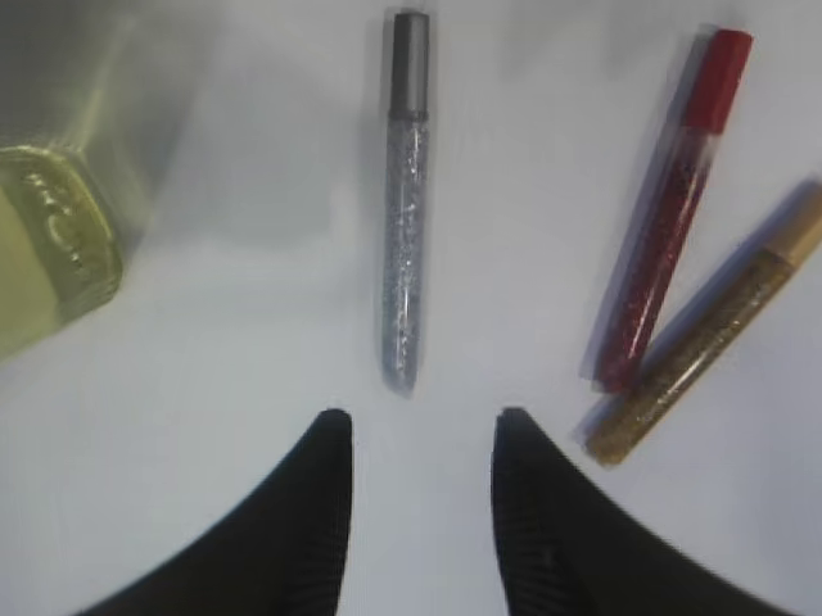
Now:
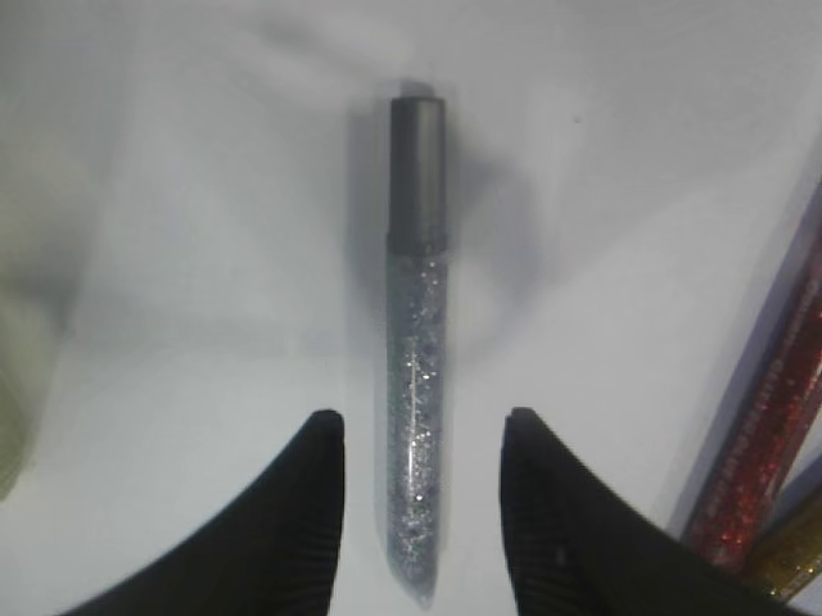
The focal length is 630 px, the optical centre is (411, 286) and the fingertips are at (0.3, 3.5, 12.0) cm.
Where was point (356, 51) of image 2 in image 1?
out of view
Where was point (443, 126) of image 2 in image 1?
[427, 34]
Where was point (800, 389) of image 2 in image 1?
[670, 228]
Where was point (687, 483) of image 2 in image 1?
[605, 297]
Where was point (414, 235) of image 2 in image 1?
[406, 106]
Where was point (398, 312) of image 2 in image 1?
[394, 160]
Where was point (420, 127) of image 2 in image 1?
[412, 34]
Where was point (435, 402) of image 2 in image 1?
[418, 230]
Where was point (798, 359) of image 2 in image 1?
[667, 207]
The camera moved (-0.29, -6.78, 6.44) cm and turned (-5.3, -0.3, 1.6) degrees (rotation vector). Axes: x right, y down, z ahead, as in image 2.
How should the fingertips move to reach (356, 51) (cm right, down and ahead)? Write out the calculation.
Same point in image 1: out of view, so can't triangulate
Estimated depth ~ 13.4 cm
Right of the camera = (x - centre x) * depth / focal length = (356 - 411) * 13.4 / 630 = -1.2 cm
Down from the camera = (y - centre y) * depth / focal length = (51 - 286) * 13.4 / 630 = -5.0 cm
From the fingertips = (right, down, depth) - fingertips = (-1.2, -5.0, 13.4) - (0.3, 3.5, 12.0) = (-1.5, -8.5, 1.4) cm
Between the fingers? no
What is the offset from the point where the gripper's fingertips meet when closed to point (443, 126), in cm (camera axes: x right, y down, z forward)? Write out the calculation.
Same point in image 1: (427, 34)
Lens distortion: small
With the camera's turn undone = (427, 34) rotated by (5.3, 0.3, -1.6) degrees = (423, -37)
Shift in y = -37 - 126 = -163 px
Pixels from centre = -37 - 286 = -323 px
Depth = (focal length * move down - pixels from centre * move ahead) / shift = (630 * (-6.78) - (-323) * 6.44) / (-163) = (-4271.4 - (-2080.12)) / (-163) = -2191.28 / (-163) = 13.4 cm
Right of the camera = (x - centre x) * depth / focal length = (443 - 411) * 13.4 / 630 = 0.7 cm
Down from the camera = (y - centre y) * depth / focal length = (126 - 286) * 13.4 / 630 = -3.4 cm
From the fingertips = (right, down, depth) - fingertips = (0.7, -3.4, 13.4) - (0.3, 3.5, 12.0) = (0.4, -6.9, 1.4) cm
Between the fingers? no
